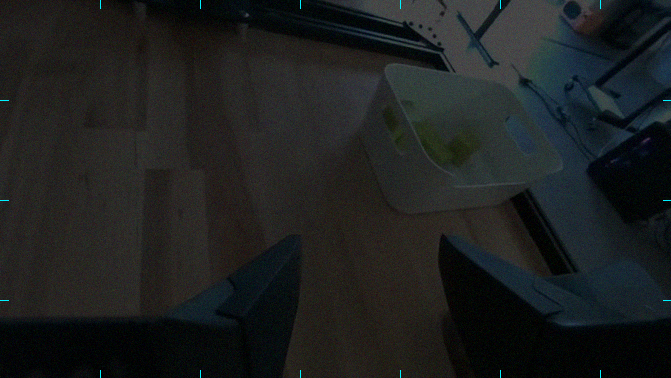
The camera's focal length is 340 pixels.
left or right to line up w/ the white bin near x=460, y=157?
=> right
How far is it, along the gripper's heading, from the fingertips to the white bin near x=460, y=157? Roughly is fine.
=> 0.31 meters
